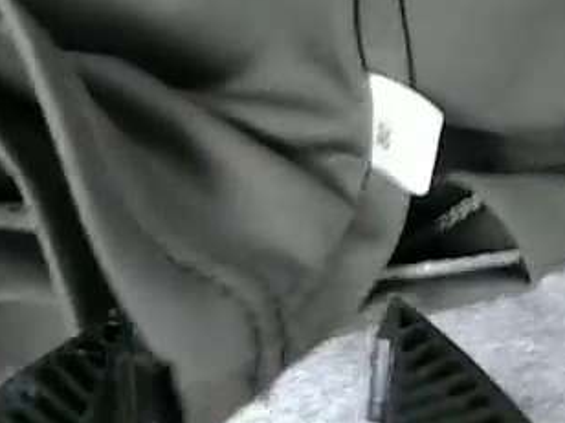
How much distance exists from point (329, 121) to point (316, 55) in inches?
0.51

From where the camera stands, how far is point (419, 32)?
164 mm

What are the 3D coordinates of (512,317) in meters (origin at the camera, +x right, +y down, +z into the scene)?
(0.051, 0.023, 0.193)

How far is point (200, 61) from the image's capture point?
0.160 metres

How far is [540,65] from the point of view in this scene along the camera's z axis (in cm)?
16.5

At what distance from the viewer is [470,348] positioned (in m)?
0.196

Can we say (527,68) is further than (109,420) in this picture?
Yes

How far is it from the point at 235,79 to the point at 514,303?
81 millimetres

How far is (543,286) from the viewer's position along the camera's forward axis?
0.624 feet

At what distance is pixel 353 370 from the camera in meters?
0.195

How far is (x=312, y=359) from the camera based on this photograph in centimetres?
19.2

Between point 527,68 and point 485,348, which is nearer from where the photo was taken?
point 527,68

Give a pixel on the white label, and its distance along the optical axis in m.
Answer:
(404, 134), 0.163 m

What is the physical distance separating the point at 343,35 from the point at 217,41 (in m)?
0.024

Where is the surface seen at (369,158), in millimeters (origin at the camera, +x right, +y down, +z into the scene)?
(17, -10, 166)

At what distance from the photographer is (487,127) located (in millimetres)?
170

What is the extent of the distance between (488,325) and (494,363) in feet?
0.035
